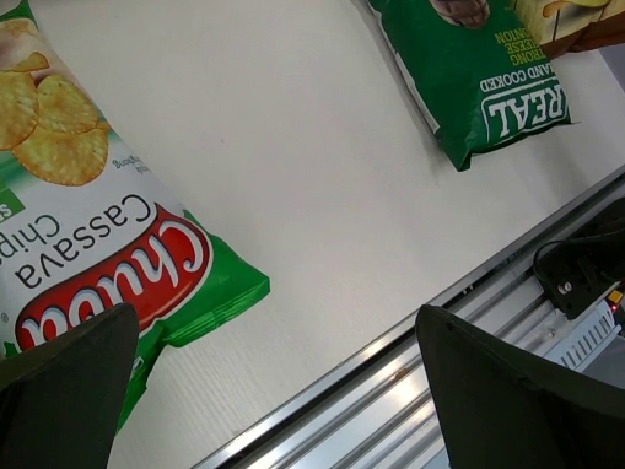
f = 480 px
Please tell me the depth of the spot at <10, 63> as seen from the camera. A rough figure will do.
29 centimeters
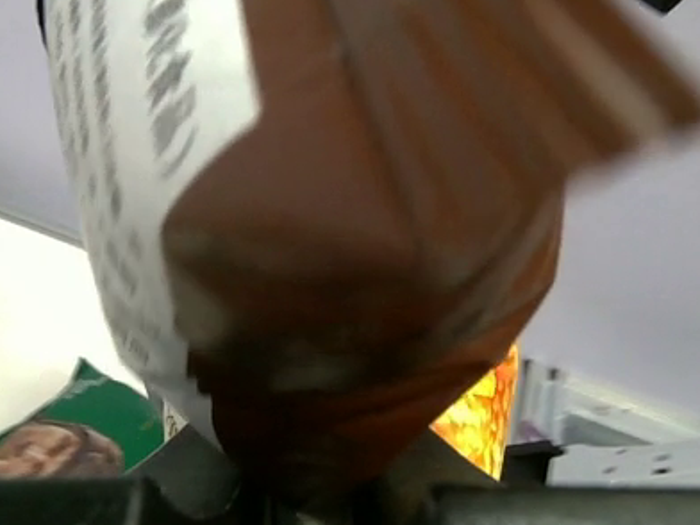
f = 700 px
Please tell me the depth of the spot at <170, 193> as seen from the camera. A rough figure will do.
6 centimeters
